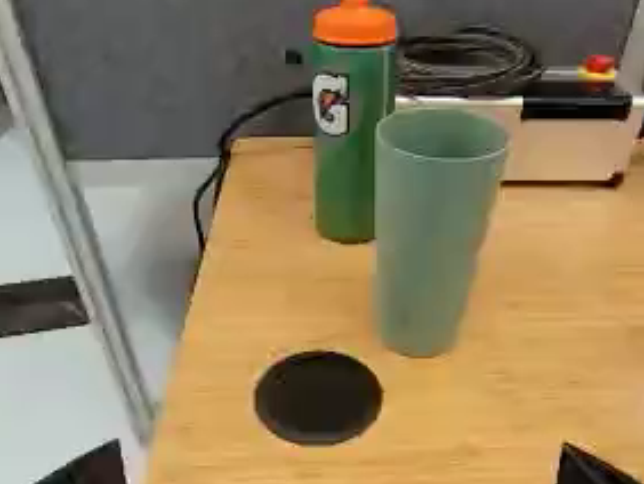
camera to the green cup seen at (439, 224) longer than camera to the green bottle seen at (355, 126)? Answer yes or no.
No.
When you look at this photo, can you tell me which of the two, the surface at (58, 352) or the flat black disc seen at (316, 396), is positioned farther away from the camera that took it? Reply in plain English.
Comparing how far the surface at (58, 352) and the flat black disc seen at (316, 396) are from the camera, the farther is the surface at (58, 352).
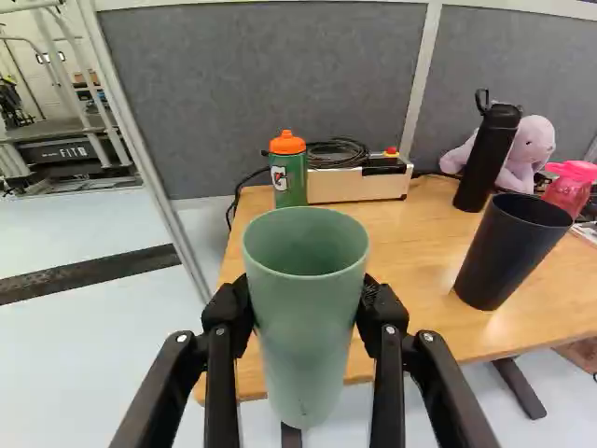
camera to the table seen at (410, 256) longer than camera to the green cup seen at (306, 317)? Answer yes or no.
Yes.
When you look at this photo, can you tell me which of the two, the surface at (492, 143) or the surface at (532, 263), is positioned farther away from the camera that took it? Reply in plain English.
Comparing how far the surface at (492, 143) and the surface at (532, 263) are from the camera, the farther is the surface at (492, 143).
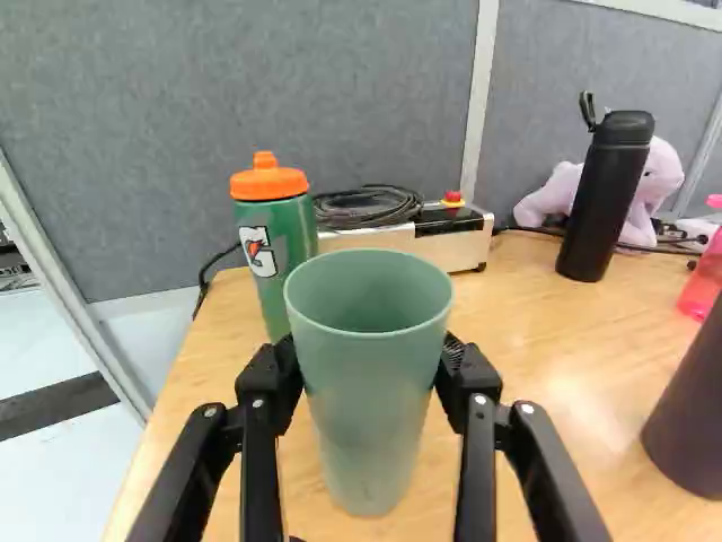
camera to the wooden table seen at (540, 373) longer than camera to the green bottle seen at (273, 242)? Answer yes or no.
Yes.
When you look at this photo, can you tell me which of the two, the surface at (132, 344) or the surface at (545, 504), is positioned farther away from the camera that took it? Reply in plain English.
Comparing how far the surface at (132, 344) and the surface at (545, 504) are from the camera, the farther is the surface at (132, 344).
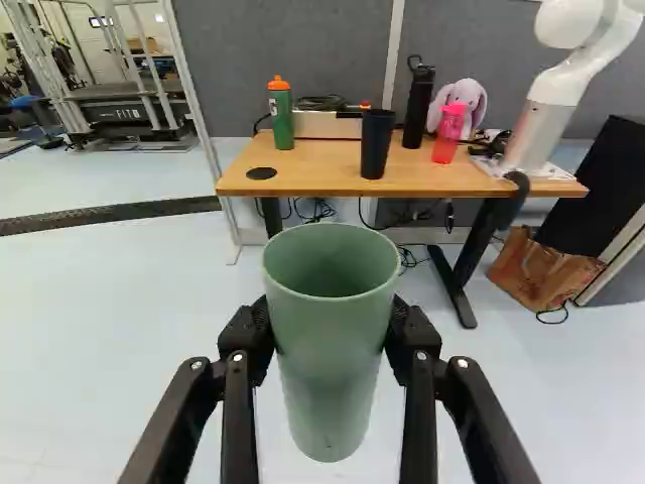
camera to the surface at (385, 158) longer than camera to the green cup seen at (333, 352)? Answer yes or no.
Yes.
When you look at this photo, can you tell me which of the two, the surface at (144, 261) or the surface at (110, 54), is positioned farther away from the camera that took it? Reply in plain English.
Comparing how far the surface at (144, 261) and the surface at (110, 54) are from the camera, the farther is the surface at (110, 54).
